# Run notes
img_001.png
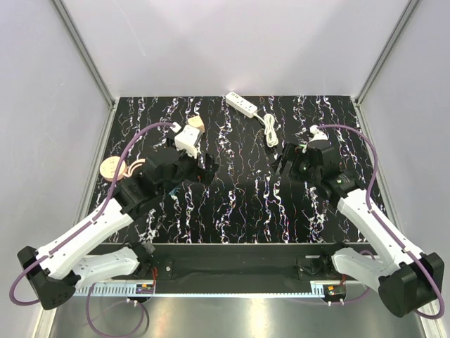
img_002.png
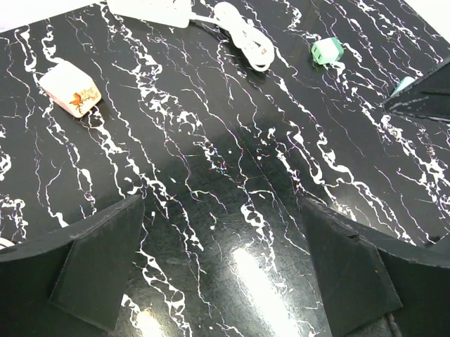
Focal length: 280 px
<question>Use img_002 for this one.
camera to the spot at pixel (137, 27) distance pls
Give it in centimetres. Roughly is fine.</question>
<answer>53 centimetres.</answer>
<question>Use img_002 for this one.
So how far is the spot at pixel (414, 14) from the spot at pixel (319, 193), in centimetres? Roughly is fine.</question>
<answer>49 centimetres.</answer>
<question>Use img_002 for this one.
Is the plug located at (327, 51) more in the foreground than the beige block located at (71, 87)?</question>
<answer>No.</answer>
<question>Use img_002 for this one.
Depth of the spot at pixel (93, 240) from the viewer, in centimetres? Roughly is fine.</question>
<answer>9 centimetres.</answer>
